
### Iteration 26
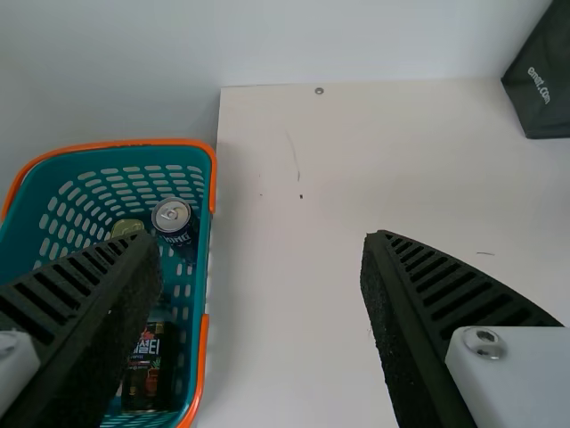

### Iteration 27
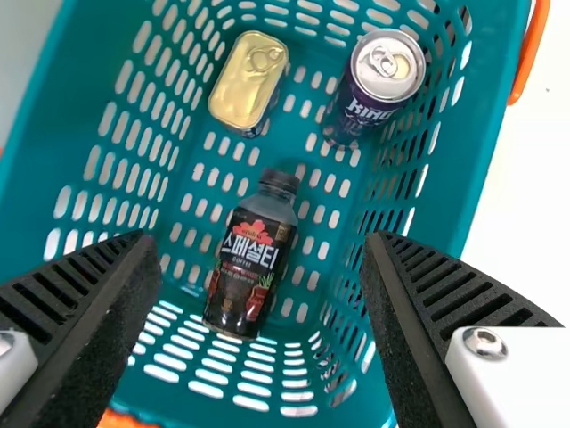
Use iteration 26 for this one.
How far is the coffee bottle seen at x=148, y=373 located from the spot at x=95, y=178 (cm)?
30.4 centimeters
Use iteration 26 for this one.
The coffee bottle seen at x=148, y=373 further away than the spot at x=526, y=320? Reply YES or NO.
YES

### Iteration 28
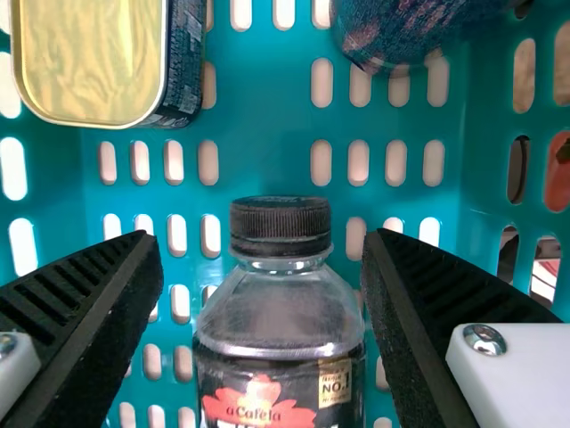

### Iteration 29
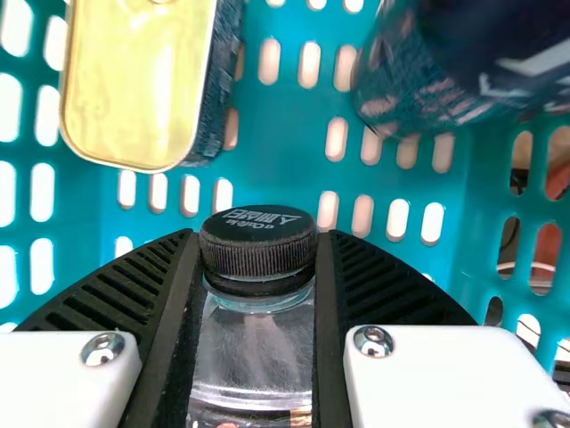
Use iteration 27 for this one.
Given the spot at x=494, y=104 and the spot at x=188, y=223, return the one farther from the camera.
the spot at x=188, y=223
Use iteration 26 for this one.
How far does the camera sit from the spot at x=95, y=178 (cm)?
54.4 centimeters
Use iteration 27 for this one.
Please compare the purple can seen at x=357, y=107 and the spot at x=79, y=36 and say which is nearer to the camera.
the spot at x=79, y=36
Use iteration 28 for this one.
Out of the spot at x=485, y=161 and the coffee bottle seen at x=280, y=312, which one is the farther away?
the spot at x=485, y=161
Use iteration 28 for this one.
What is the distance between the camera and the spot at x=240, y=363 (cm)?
11.3 centimeters
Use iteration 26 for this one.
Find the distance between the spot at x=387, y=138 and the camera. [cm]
54.2 centimeters
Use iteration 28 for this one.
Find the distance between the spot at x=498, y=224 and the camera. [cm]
14.1 centimeters
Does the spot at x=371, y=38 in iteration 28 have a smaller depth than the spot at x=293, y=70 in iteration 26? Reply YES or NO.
YES
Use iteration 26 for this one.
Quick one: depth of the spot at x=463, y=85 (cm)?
58.7 centimeters
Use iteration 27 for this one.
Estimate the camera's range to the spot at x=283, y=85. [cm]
40.4 centimeters
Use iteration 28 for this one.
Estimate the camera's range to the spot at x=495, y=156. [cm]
14.3 centimeters
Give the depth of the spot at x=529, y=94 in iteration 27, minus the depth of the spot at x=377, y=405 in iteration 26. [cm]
-11.8 centimeters
